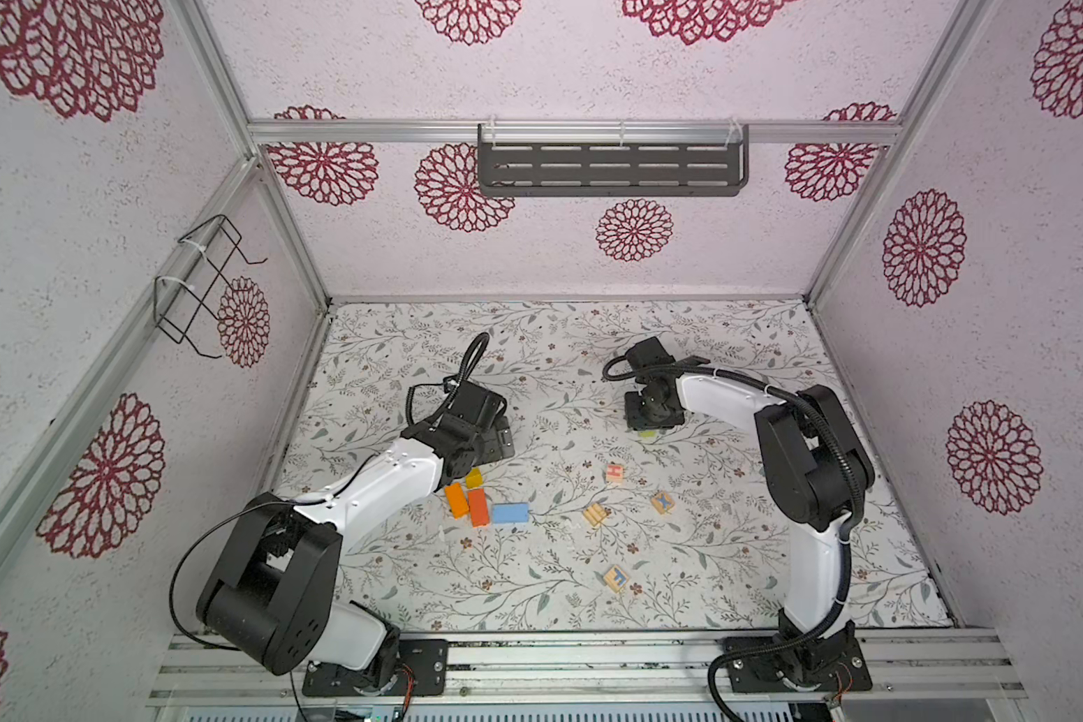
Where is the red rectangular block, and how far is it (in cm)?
(476, 498), 92.1 cm
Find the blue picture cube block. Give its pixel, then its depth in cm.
(617, 579), 82.4 cm
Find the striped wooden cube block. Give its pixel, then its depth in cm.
(595, 513), 89.4 cm
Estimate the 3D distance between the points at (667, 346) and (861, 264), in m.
0.449
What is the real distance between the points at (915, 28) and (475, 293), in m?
0.963
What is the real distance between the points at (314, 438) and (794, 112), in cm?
108.7
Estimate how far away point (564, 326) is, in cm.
118.9
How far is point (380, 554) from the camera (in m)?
0.861
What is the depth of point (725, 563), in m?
0.856
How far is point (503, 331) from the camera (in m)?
1.183
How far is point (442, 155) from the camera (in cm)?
100.4
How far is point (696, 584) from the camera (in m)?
0.834
